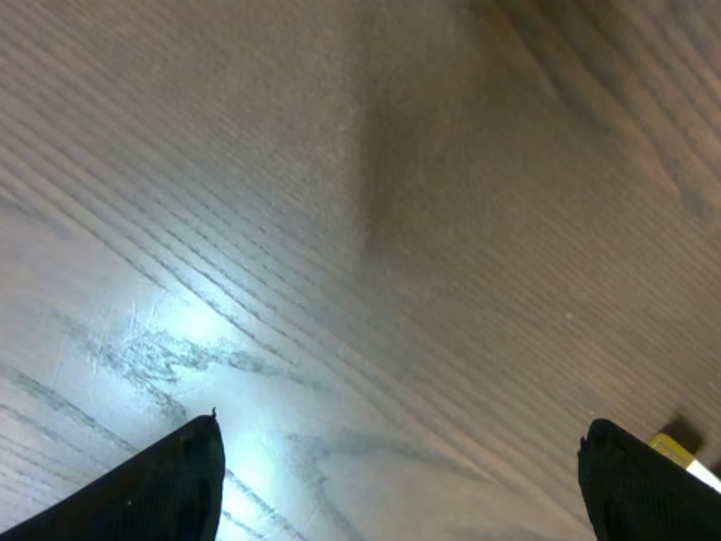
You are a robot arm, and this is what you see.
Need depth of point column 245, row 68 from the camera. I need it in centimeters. About 21.9cm.
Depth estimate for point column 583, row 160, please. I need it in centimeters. That's 23.5cm.
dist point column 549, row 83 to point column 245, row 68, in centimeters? I'd say 14.1cm.
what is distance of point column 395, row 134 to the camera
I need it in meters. It's about 0.228m away.
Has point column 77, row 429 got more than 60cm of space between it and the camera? no
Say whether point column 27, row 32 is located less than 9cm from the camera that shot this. no
